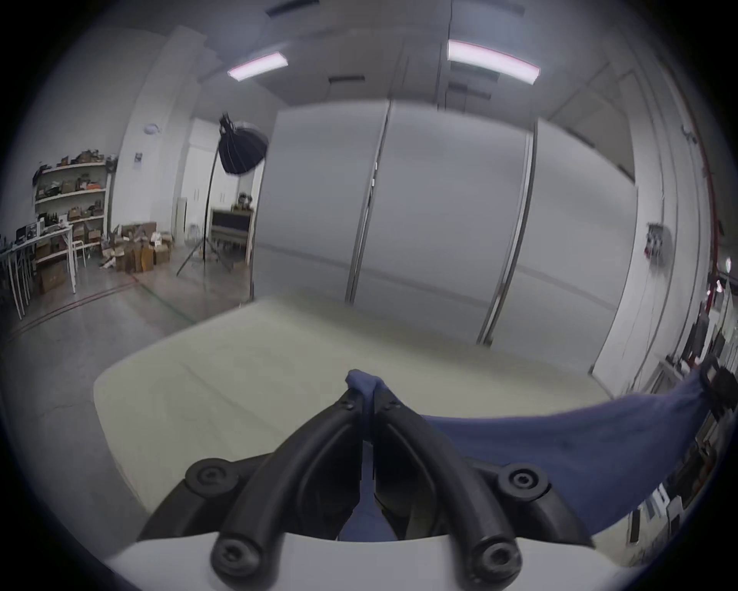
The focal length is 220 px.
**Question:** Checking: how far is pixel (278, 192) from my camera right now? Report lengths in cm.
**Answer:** approx. 165.6 cm

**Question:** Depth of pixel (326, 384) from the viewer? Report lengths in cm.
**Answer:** approx. 58.8 cm

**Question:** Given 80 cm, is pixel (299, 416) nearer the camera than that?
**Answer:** yes

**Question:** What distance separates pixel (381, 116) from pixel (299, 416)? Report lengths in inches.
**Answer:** approx. 71.5 in

